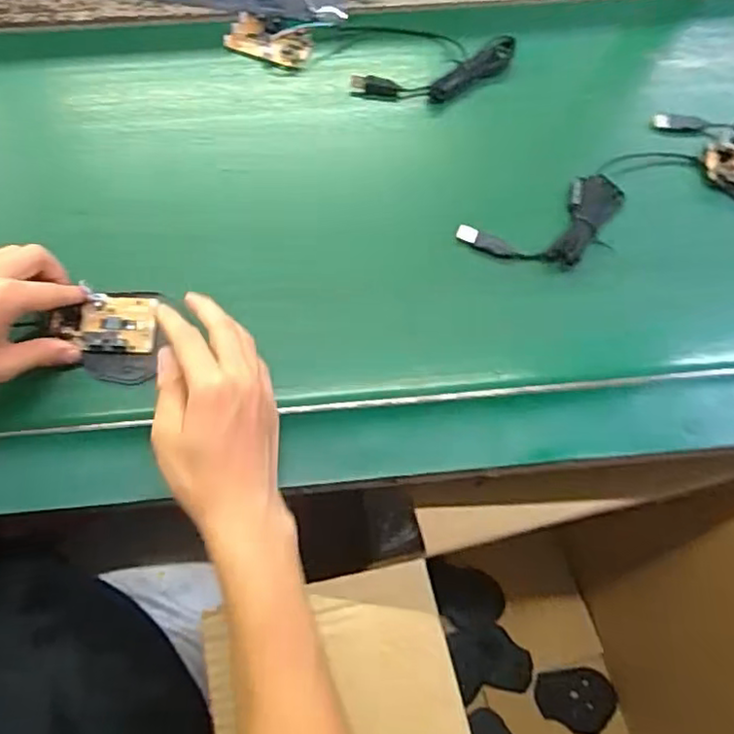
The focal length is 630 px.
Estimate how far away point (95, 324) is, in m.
0.49
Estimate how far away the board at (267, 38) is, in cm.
61.1
